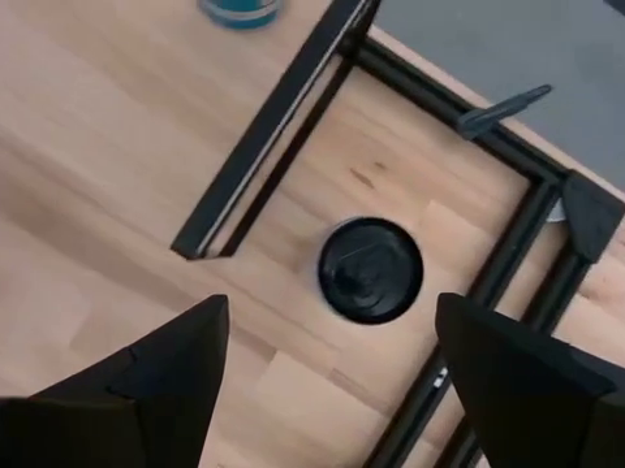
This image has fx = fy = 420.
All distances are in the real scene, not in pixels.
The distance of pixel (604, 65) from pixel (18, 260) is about 161 centimeters.
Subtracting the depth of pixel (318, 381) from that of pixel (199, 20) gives -14 centimeters.
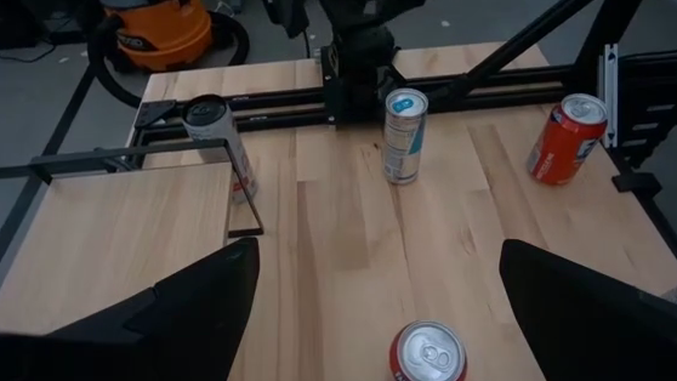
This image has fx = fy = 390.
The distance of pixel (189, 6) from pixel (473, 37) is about 156 centimeters.
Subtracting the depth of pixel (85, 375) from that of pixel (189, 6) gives 200 centimeters.
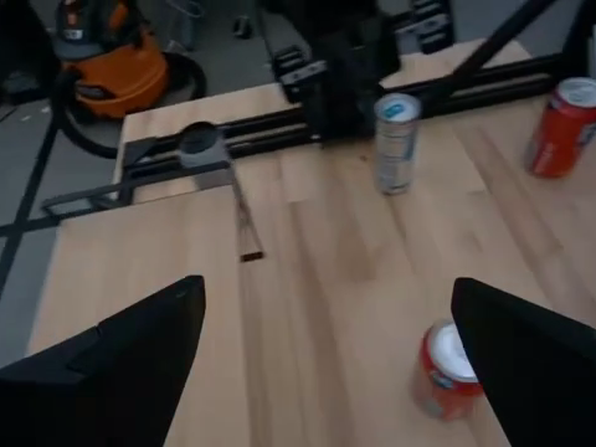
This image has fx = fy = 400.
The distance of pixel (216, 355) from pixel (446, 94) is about 54 centimeters.
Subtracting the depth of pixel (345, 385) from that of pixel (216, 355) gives -11 centimeters.
